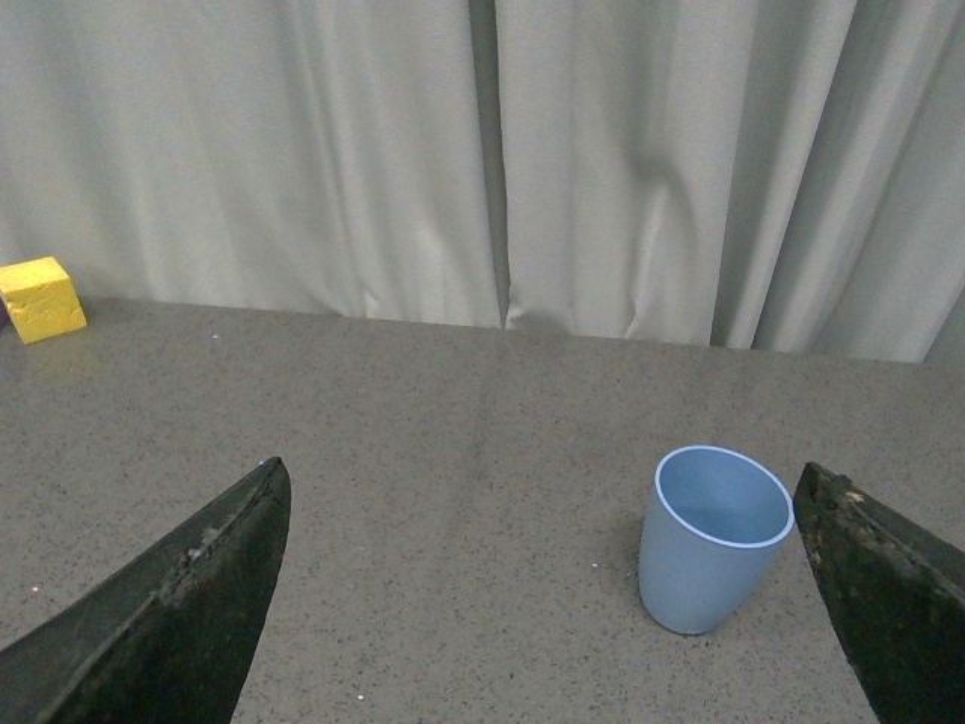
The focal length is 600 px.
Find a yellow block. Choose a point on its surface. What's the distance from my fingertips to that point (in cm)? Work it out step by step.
Where the fingertips would meet: pixel (534, 497), depth ~ 10.2 cm
Yellow block: pixel (41, 297), depth ~ 59.8 cm
Ahead = object depth - fingertip depth = 59.8 - 10.2 = 49.6 cm
Right of the fingertips ~ -45.1 cm
Down from the fingertips ~ -9.4 cm
Distance = sqrt(ahead**2 + right**2 + down**2) = sqrt(49.6**2 + (-45.1)**2 + (-9.4)**2) = 67.7 cm
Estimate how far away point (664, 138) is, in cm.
56.4
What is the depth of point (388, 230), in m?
0.627
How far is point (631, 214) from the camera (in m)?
0.613
